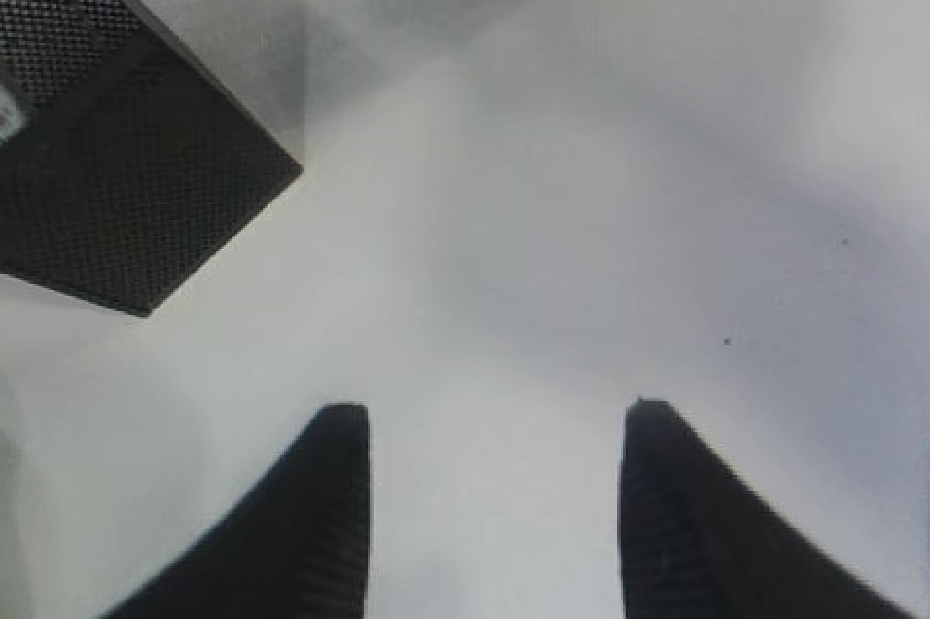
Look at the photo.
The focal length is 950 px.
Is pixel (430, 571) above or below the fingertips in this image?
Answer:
Below.
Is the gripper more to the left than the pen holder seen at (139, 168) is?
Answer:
No
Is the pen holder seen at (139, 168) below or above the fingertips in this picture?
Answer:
Above.
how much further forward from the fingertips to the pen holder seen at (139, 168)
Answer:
Approx. 5.4 inches.
